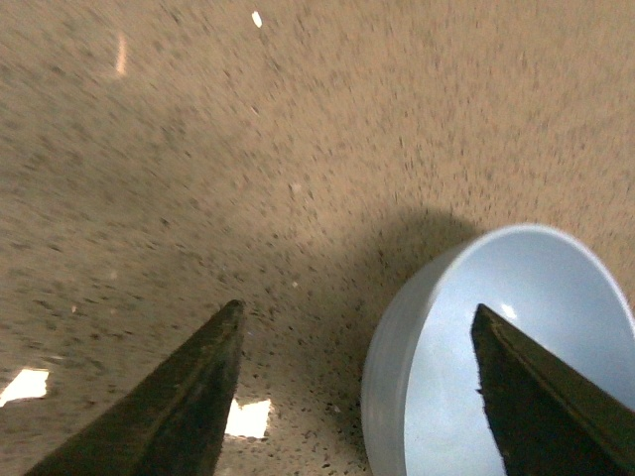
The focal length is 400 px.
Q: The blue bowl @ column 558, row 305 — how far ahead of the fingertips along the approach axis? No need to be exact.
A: Roughly 7 cm.
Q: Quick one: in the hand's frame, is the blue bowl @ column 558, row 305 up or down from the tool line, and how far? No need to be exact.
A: 5 cm down.
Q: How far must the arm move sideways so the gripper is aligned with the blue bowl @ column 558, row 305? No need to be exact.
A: 10 cm right.
